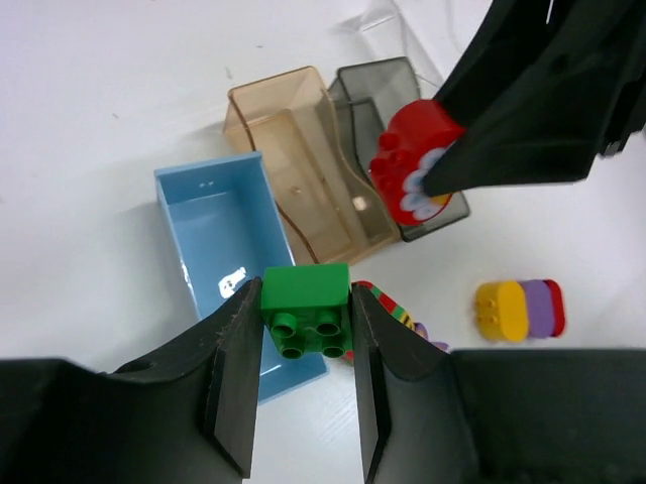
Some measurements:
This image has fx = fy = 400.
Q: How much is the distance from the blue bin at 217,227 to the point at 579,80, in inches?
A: 10.5
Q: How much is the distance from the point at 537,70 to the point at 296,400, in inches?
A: 11.6
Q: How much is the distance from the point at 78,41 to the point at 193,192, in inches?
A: 6.2
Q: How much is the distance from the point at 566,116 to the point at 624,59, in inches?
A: 1.2
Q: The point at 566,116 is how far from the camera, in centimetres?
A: 17.4
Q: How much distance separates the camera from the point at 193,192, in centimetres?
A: 31.3
